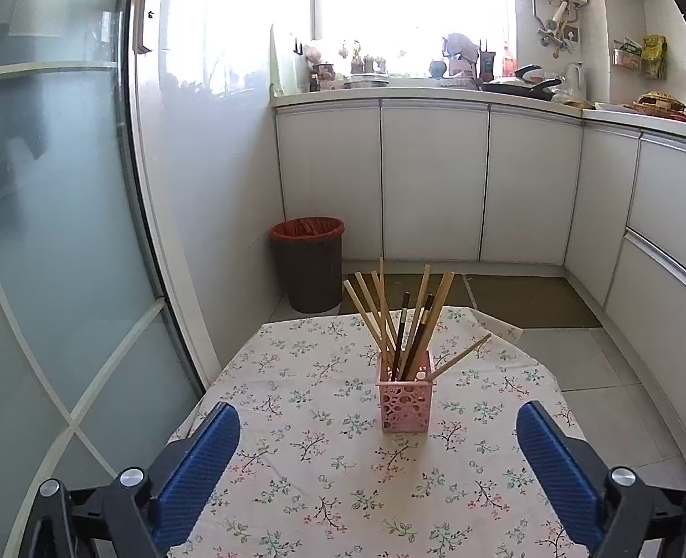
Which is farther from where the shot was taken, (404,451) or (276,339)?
(276,339)

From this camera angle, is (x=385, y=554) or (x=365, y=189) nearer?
(x=385, y=554)

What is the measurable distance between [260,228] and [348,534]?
1.000 m

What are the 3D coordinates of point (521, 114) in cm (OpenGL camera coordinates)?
(64.5, 64.1, -105.7)

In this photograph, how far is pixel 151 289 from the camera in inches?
18.67

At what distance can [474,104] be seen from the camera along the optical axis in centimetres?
107.8

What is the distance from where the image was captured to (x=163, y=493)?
0.063 m

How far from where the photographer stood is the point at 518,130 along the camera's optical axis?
42.68 inches

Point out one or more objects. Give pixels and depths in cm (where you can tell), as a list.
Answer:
- pink perforated holder (404,399): 42.4 cm
- red liner (313,228)
- frosted glass door (36,280)
- floral cloth (324,503): 36.1 cm

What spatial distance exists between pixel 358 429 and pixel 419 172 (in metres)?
1.023

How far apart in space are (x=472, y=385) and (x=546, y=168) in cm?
104.3

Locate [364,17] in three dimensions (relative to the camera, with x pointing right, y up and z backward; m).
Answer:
(0.067, 1.459, -1.489)

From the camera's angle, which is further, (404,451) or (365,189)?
(365,189)

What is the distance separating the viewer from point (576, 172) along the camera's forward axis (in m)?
1.101

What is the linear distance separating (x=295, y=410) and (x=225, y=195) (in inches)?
25.43

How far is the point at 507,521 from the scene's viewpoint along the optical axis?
0.298m

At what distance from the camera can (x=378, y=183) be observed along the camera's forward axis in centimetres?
128.1

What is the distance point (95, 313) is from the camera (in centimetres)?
34.5
